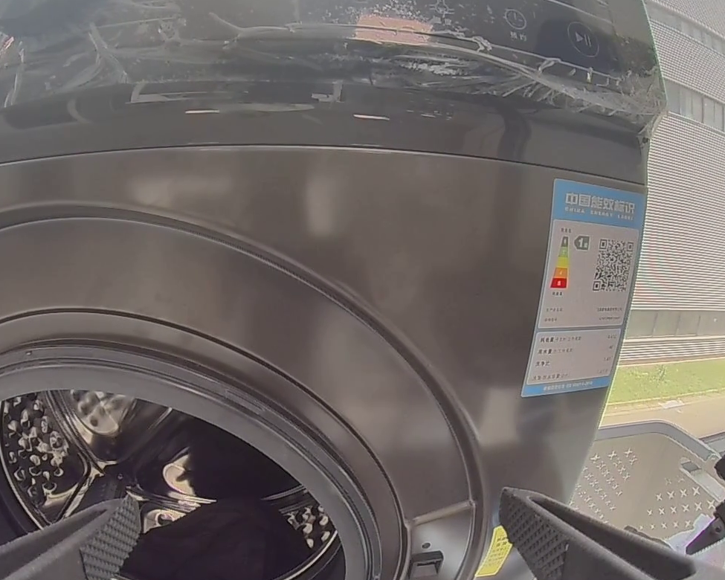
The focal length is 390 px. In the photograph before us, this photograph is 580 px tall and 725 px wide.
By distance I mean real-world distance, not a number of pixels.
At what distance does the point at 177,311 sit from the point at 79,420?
465 mm

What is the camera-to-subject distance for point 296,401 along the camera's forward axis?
6.83 inches

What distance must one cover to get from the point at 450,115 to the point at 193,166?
0.326ft

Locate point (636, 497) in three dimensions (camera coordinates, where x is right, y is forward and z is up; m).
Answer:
(0.530, 0.597, -0.381)

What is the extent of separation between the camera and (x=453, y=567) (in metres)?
0.222

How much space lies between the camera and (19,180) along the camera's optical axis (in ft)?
0.383

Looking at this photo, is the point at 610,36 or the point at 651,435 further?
the point at 651,435

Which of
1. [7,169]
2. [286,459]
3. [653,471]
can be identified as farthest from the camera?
[653,471]

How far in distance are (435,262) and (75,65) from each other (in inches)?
6.29

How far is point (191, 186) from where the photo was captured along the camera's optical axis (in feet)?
0.442

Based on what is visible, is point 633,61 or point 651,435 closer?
point 633,61

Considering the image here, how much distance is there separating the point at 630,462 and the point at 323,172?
77.0 centimetres

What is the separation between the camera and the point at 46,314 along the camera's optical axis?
0.139 meters

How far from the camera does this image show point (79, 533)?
0.202 feet

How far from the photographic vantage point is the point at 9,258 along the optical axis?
5.00 inches

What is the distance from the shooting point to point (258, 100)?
5.02 inches

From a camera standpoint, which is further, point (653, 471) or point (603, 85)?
point (653, 471)

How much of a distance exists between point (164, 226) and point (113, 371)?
0.073 meters

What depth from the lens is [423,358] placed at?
0.576 feet

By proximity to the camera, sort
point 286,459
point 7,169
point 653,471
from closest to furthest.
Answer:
point 7,169 → point 286,459 → point 653,471

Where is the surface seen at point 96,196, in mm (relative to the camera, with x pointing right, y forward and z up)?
(-103, 127, 38)

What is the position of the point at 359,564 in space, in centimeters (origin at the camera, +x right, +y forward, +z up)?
(0.2, 20.9, -17.1)

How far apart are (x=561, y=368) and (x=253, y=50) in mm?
202
